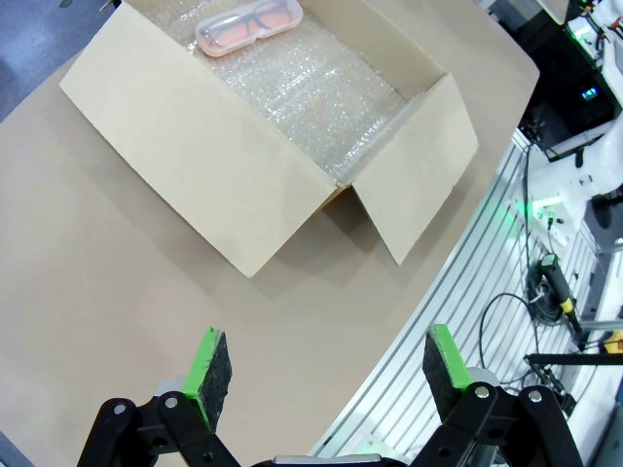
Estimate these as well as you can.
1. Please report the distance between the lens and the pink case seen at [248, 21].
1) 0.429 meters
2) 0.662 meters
1) 0.429 meters
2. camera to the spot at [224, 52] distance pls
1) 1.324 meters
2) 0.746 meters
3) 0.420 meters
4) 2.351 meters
3) 0.420 meters
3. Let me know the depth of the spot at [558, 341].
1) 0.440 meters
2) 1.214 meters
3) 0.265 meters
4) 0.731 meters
4) 0.731 meters
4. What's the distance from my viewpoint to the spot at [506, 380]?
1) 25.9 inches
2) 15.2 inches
1) 25.9 inches
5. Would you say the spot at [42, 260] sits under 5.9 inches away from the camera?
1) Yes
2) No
2) No
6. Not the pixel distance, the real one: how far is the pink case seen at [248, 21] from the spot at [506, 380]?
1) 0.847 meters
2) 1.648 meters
1) 0.847 meters
